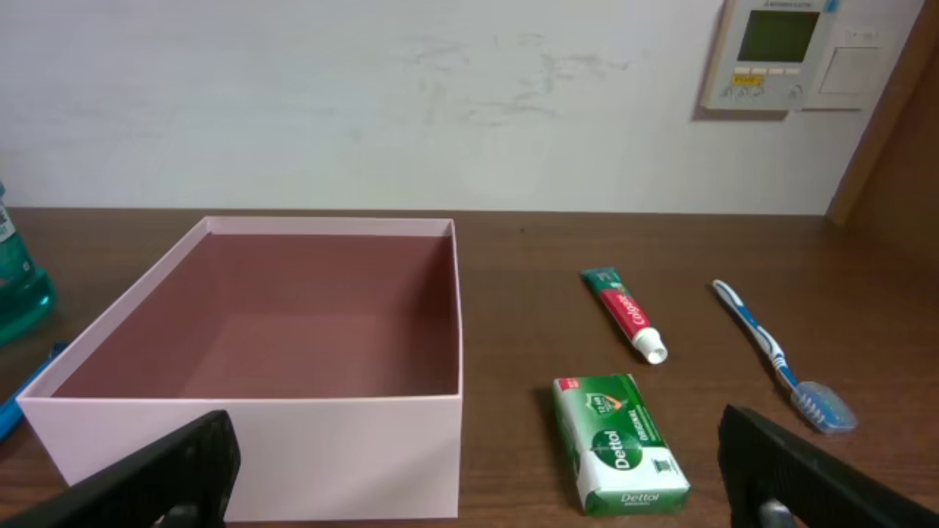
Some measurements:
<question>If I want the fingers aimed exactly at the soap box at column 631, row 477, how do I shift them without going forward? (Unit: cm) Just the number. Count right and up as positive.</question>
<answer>(8.8, -13.8)</answer>
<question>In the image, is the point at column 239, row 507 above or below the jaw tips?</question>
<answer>below</answer>
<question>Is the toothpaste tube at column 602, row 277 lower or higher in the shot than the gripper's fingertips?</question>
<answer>higher</answer>
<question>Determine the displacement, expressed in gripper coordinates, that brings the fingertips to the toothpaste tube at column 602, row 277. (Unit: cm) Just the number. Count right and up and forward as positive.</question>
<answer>(13.1, -13.5, 34.5)</answer>
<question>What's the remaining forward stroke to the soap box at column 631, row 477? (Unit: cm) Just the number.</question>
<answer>11.1</answer>
